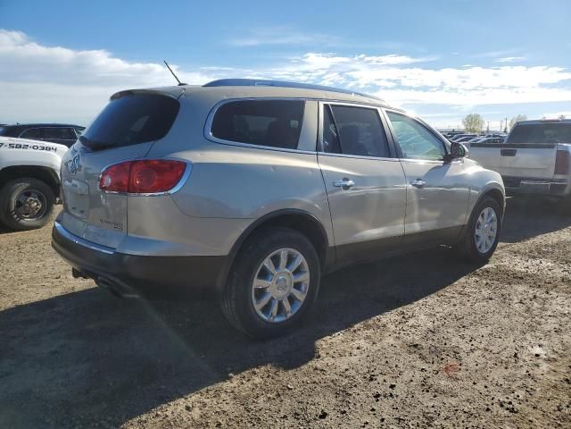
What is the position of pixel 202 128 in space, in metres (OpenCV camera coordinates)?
(-0.54, -0.57, 3.17)

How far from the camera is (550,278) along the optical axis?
499cm

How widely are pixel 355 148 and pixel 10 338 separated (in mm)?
3023

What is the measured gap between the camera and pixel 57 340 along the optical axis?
3.46 m

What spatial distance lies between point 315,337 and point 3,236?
208 inches

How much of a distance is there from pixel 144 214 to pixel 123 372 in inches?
39.8

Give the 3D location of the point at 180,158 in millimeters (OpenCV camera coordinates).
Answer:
(-648, -345, 2969)

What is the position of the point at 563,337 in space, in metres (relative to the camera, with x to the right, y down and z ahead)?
(2.07, 0.91, 3.58)

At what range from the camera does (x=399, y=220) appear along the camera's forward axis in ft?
14.3

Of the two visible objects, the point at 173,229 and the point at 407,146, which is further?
the point at 407,146

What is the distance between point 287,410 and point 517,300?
2713mm

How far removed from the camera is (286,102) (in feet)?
12.1

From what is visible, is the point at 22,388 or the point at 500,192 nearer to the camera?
the point at 22,388

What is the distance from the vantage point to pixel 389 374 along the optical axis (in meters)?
3.03

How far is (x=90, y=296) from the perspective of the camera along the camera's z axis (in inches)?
171

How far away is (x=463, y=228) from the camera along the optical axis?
17.0ft

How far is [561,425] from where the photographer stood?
8.27ft

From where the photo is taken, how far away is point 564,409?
8.74ft

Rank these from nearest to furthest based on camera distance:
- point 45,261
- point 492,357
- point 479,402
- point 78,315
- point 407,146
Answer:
point 479,402, point 492,357, point 78,315, point 407,146, point 45,261

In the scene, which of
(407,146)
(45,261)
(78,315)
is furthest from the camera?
(45,261)

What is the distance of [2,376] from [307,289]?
6.80 ft

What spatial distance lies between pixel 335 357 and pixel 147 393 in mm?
1234

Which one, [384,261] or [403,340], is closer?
[403,340]
